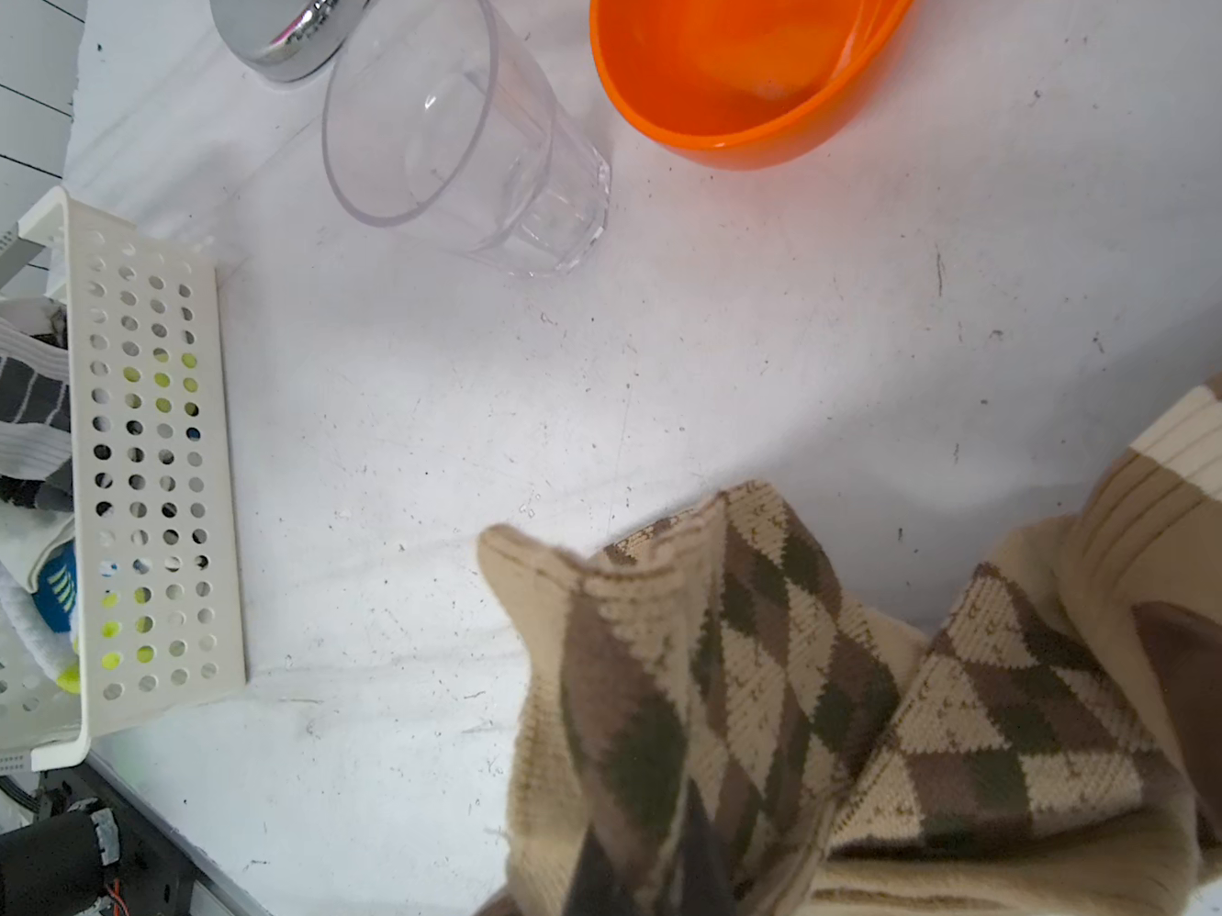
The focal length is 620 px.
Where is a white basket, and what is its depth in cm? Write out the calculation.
Pixel: (160, 617)
Edge pixels: (85, 205), (89, 748)
Size in pixels = √((89 - 85)² + (748 - 205)²) = 543 px
Physical size ≈ 27.7 cm
Depth = focal length · physical size / size in pixels = 620 · 27.7 / 543 = 31.6 cm
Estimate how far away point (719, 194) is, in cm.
25.2
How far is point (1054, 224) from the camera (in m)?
0.20
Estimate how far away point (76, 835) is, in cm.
40.0
